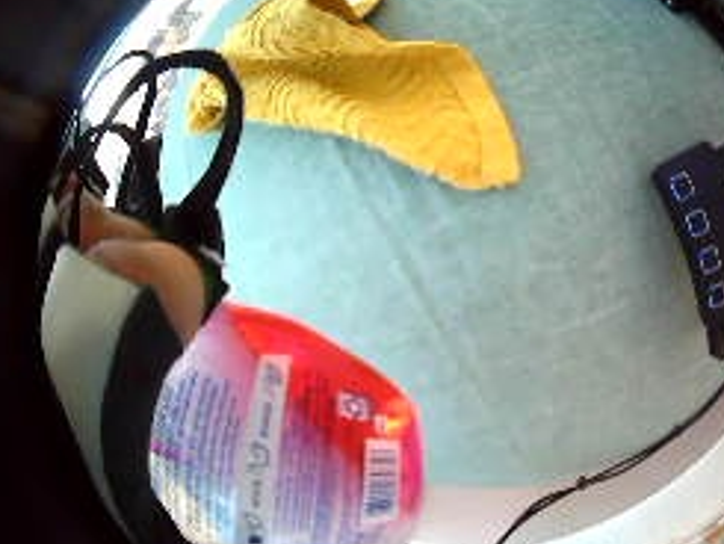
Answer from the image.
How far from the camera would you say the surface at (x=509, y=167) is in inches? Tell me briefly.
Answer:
Relative to the camera, the surface at (x=509, y=167) sits at a depth of 3.5 in.
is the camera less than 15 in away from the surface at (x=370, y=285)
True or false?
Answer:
true
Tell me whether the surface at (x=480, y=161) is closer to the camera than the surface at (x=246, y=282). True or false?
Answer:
true
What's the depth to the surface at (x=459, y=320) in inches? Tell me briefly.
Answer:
The surface at (x=459, y=320) has a depth from the camera of 5.0 in.
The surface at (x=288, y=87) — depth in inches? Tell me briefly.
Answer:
The z-distance from the camera to the surface at (x=288, y=87) is 4.6 in.
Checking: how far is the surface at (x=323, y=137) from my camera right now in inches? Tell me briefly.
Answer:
The distance from the camera to the surface at (x=323, y=137) is 5.5 in.
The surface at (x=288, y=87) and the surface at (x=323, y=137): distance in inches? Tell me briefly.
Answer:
As the crow flies, the surface at (x=288, y=87) to the surface at (x=323, y=137) is 1.6 in.
